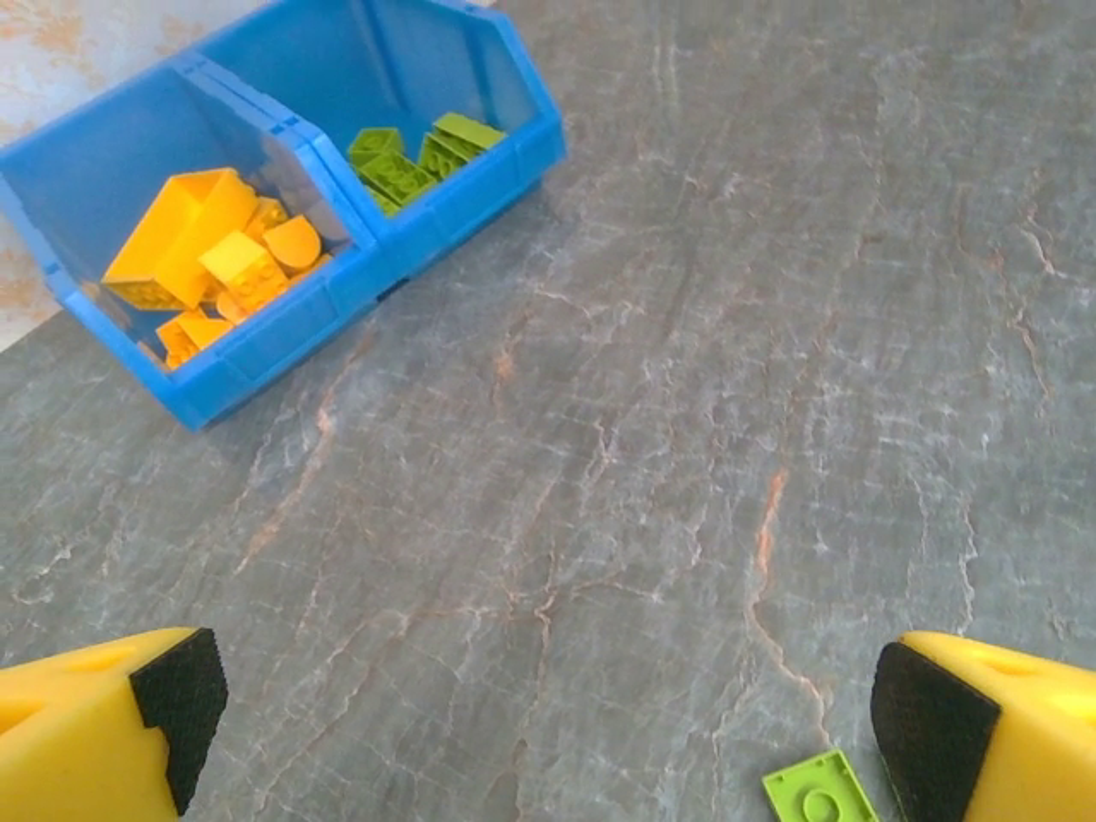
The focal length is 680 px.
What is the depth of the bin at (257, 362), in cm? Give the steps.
Actual size ≈ 30.5 cm
Opposite edges: (67, 310), (516, 30)
Size in pixels = √((516 − 67)² + (310 − 30)²) = 529 px
Depth = focal length × actual size ÷ size in pixels = 680 × 30.5 ÷ 529 = 39.2 cm
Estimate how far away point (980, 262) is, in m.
0.381
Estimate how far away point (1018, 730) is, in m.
0.067
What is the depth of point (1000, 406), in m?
0.329
